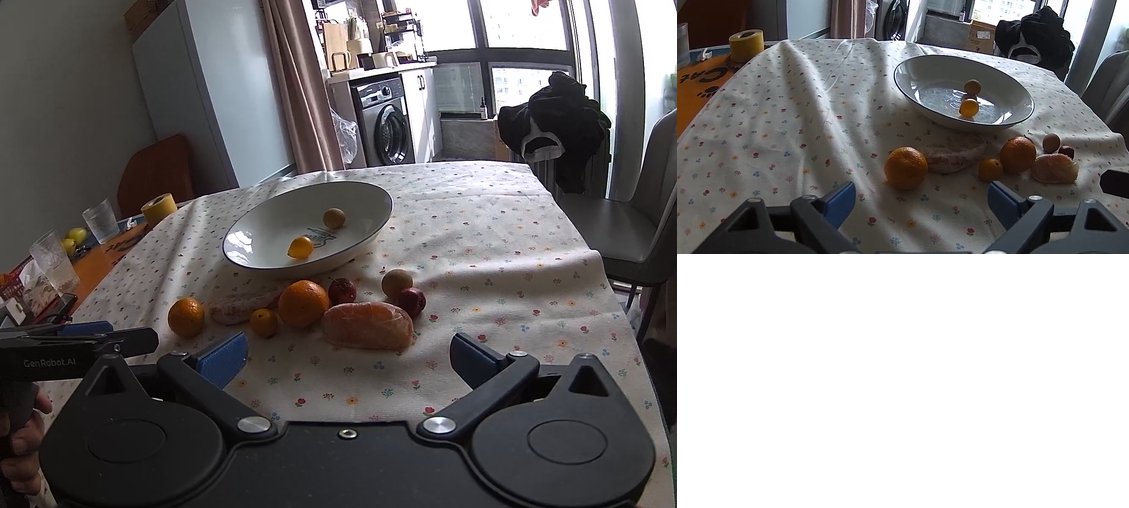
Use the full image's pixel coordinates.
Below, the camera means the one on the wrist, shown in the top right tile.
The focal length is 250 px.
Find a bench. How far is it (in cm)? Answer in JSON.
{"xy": [768, 116], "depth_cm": 27.5}
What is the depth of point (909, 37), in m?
2.375
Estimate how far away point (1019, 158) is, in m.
0.248
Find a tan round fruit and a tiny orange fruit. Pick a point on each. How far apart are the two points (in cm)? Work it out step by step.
Tan round fruit: at (1051, 142), depth ≈ 30.2 cm
Tiny orange fruit: at (990, 170), depth ≈ 24.2 cm
Difference in the image plane ≈ 10.6 cm
Depth difference = 30.2 - 24.2 = 6.0 cm
Distance = √(difference in the image plane² + depth difference²) = √(10.6² + 6.0²) = 12.2 cm
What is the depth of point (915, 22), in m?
2.418
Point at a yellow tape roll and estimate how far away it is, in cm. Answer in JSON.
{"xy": [746, 44], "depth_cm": 38.6}
